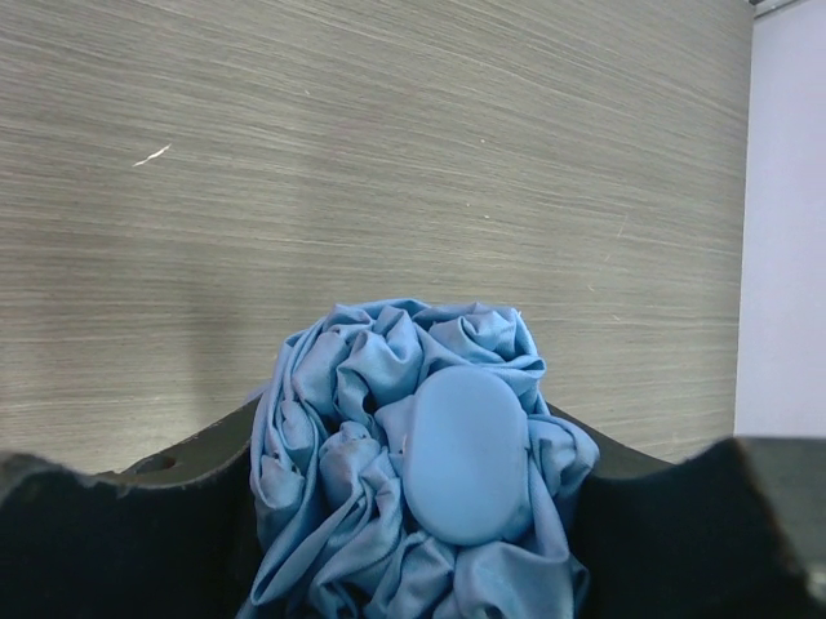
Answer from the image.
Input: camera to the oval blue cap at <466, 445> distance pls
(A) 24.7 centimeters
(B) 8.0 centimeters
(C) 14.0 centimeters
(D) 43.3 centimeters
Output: B
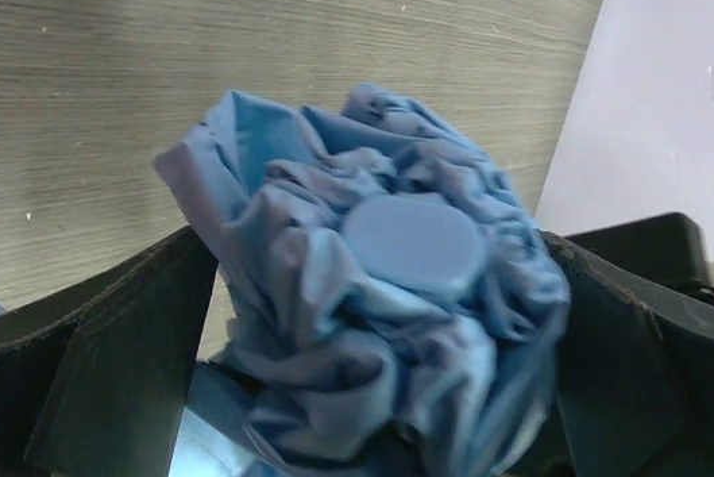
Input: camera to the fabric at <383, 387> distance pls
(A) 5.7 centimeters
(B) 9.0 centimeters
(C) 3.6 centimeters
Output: B
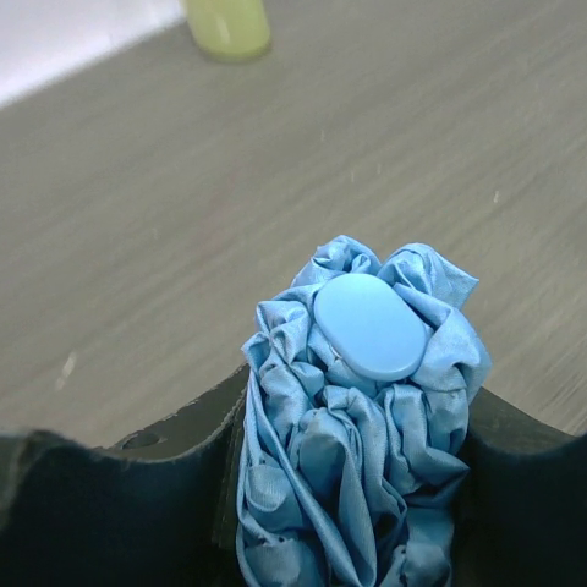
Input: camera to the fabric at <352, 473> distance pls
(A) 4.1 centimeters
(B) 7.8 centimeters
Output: B
